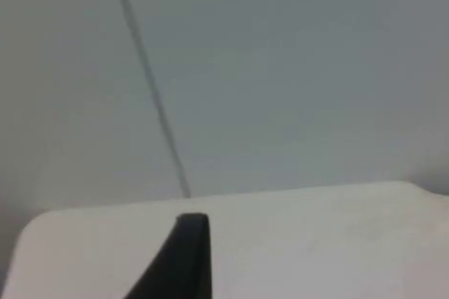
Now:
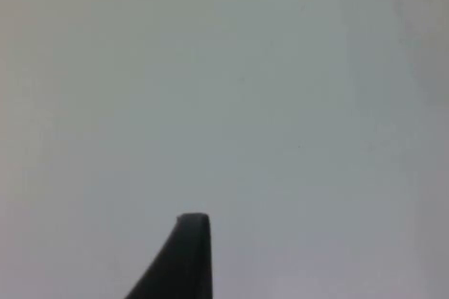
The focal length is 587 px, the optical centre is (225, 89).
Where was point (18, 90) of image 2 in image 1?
out of view
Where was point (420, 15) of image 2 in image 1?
out of view
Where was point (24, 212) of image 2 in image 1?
out of view
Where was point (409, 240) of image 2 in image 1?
out of view
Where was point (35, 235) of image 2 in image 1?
out of view
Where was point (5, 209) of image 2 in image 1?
out of view
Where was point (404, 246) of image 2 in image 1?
out of view
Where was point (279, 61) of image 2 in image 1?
out of view
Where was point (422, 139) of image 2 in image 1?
out of view
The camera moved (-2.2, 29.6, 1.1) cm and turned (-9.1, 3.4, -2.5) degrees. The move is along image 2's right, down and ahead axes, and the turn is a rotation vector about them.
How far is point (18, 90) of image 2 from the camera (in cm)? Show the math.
Same point in image 1: out of view, so can't triangulate
Estimated depth ~ 52.4 cm
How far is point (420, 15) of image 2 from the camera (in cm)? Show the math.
Same point in image 1: out of view, so can't triangulate
Estimated depth ~ 56.0 cm
